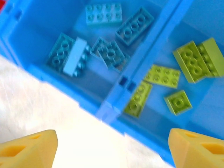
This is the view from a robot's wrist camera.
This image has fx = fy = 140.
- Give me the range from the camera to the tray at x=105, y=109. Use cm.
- 16.2 centimeters.
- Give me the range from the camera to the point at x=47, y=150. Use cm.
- 8.0 centimeters.
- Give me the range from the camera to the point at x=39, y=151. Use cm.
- 7.2 centimeters.
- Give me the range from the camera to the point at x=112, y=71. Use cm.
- 25.8 centimeters.
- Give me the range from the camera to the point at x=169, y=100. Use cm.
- 23.8 centimeters.
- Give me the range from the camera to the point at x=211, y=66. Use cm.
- 22.3 centimeters.
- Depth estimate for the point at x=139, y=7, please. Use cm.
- 25.5 centimeters.
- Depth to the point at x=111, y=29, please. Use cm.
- 25.7 centimeters.
